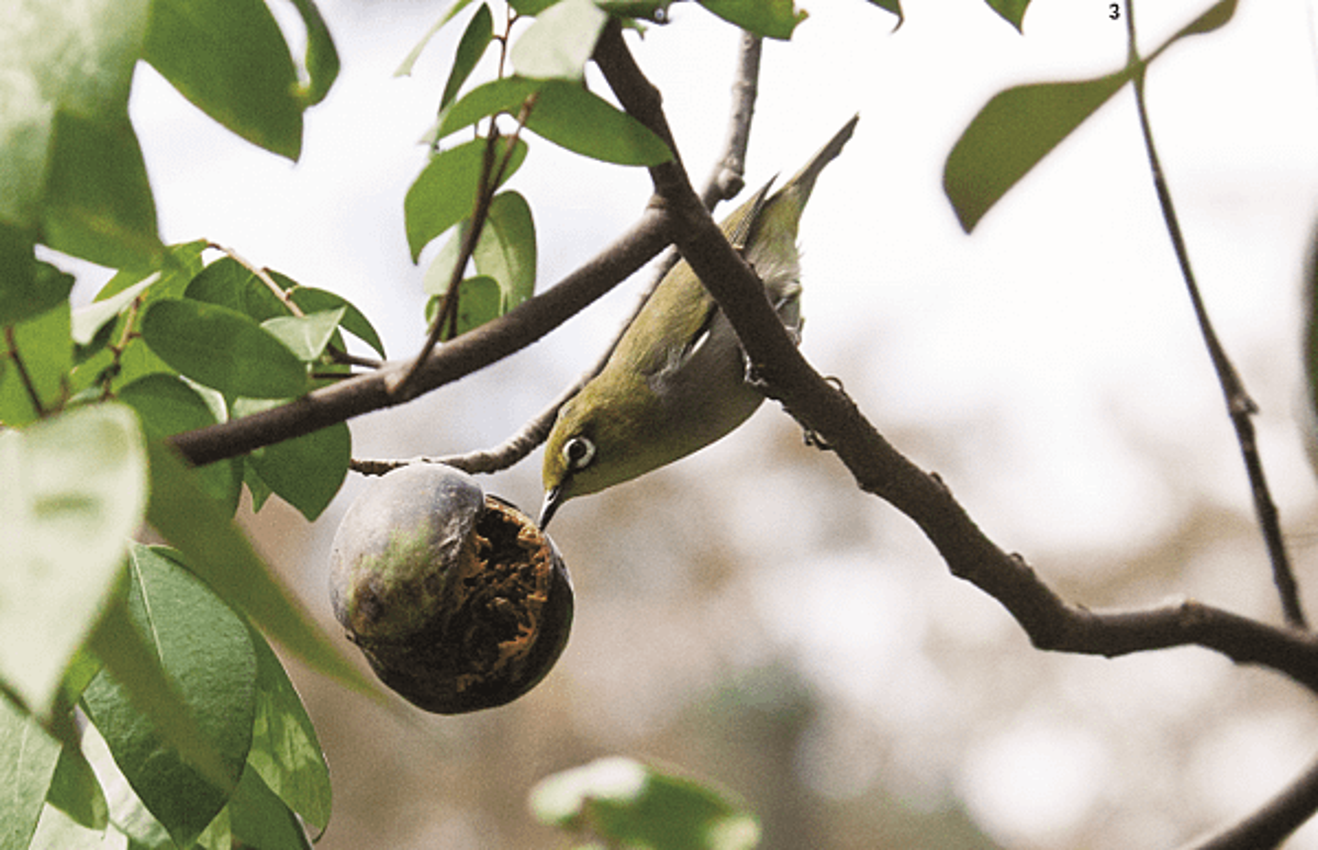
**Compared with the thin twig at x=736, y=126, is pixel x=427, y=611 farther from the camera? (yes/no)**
No.

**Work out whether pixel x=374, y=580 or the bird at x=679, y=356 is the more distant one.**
The bird at x=679, y=356.

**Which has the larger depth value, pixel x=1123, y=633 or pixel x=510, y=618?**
Pixel x=1123, y=633.

